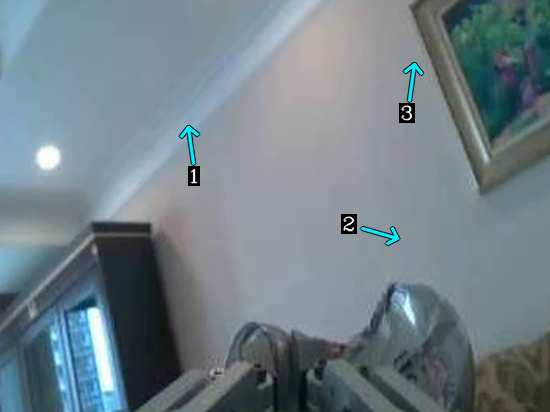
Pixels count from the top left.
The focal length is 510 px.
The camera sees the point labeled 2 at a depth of 7.3ft.
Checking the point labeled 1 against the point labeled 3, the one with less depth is the point labeled 3.
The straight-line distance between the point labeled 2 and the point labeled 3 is 1.8ft.
